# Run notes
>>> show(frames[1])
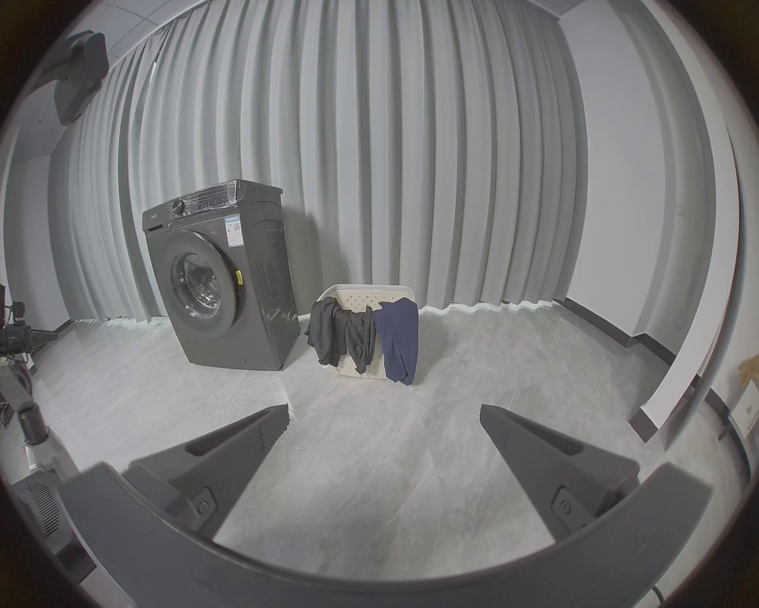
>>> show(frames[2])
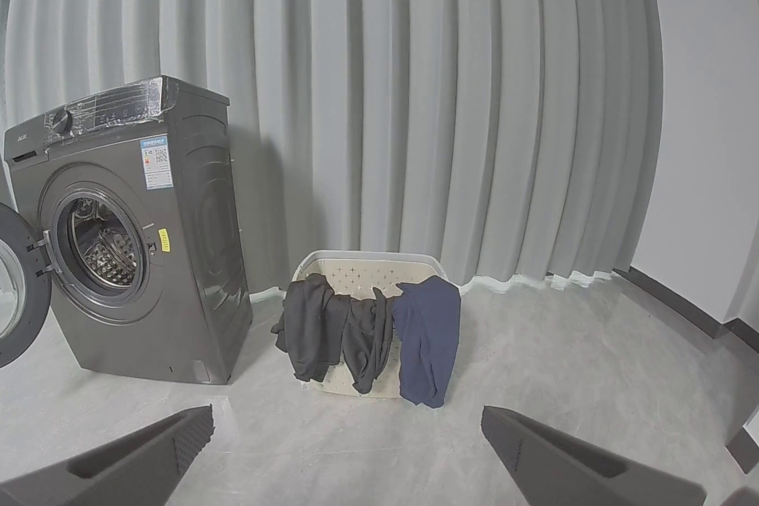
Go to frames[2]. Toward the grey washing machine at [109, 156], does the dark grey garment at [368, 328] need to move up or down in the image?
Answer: Up
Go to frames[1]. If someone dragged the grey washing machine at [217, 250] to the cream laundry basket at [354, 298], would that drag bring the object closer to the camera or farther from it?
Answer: Farther
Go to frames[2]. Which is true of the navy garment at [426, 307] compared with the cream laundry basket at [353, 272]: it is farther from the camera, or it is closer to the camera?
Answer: Closer
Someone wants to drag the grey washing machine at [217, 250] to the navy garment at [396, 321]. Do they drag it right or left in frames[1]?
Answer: Right
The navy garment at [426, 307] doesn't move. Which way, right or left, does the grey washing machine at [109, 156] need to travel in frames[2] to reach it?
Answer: Right
